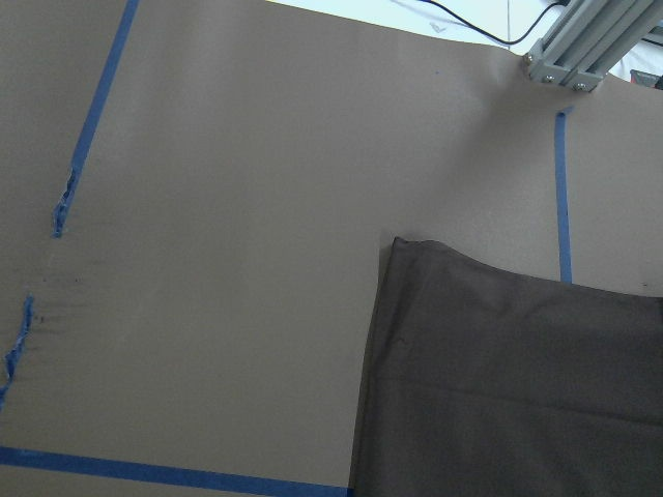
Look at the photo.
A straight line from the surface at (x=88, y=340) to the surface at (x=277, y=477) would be 16 centimeters long.
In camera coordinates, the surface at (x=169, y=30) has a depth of 42 centimeters.
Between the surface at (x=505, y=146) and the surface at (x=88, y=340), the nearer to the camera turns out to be the surface at (x=88, y=340).
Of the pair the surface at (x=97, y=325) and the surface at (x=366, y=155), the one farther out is the surface at (x=366, y=155).
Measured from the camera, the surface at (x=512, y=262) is 40 centimeters away.
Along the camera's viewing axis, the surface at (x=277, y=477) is 32 centimeters out.
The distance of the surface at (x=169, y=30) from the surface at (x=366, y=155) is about 20 centimeters.
